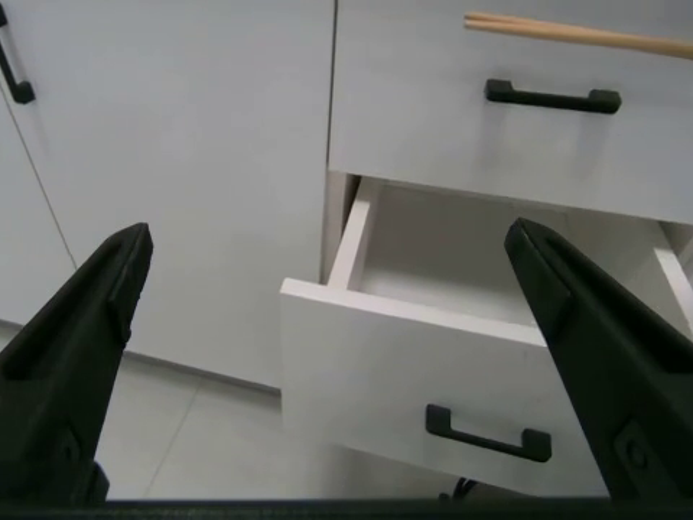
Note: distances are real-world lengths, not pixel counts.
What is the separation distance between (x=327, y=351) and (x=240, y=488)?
47.1cm

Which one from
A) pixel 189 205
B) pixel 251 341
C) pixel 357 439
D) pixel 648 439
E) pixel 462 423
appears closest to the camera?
pixel 648 439

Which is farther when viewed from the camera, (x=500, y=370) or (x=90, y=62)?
(x=90, y=62)

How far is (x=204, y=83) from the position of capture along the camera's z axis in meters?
0.463

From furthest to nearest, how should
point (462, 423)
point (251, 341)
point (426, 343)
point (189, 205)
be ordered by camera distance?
point (251, 341), point (189, 205), point (462, 423), point (426, 343)

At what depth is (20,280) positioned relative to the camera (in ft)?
2.357

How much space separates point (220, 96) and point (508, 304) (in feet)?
1.417

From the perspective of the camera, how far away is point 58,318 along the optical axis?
8.6cm

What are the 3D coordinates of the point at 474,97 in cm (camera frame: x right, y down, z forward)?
(11.2, -14.5, 43.5)

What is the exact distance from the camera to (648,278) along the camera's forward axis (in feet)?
1.683

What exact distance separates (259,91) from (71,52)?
20.6cm

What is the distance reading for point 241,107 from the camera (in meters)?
0.473

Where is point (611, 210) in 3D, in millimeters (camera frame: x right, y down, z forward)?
(253, -48, 481)

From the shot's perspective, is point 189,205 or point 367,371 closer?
point 367,371

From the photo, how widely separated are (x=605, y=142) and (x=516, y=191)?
84 mm

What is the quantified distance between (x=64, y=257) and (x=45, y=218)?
68 millimetres

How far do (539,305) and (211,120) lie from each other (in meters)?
0.444

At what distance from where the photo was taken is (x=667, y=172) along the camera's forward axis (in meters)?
0.451

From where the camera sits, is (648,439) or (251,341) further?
(251,341)

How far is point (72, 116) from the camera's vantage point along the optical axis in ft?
1.679

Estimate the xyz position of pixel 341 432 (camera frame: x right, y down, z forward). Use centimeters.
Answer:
(-0.7, 17.5, 47.6)

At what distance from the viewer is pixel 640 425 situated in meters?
0.085

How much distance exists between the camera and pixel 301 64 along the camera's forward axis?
0.438 meters
